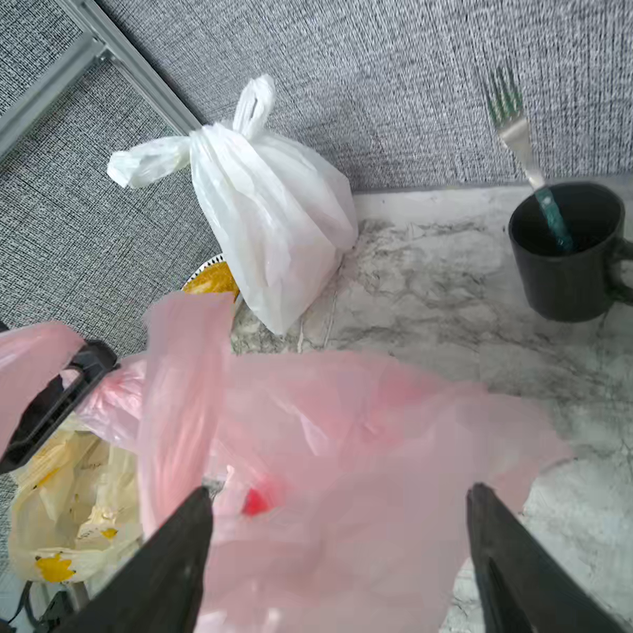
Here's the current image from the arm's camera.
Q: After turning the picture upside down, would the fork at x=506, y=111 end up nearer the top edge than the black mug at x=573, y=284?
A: No
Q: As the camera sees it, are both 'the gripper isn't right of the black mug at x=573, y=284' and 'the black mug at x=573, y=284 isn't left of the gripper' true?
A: Yes
